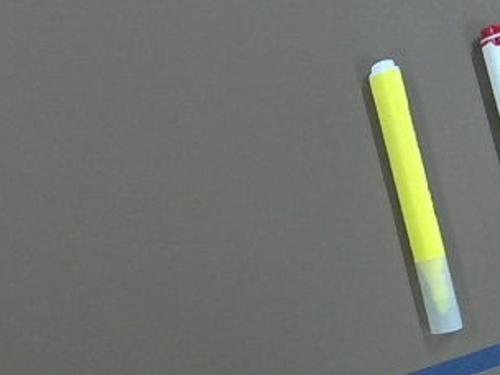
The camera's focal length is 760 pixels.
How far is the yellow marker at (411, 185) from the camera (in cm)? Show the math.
Actual span ≈ 13.7 cm
Edges: (381, 62), (447, 330)
Apparent span = √((447 - 381)² + (330 - 62)²) = 276 px
Depth = focal length · actual span / apparent span = 760 · 13.7 / 276 = 37.7 cm
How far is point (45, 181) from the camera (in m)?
0.347
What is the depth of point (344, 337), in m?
0.369
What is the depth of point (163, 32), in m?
0.367
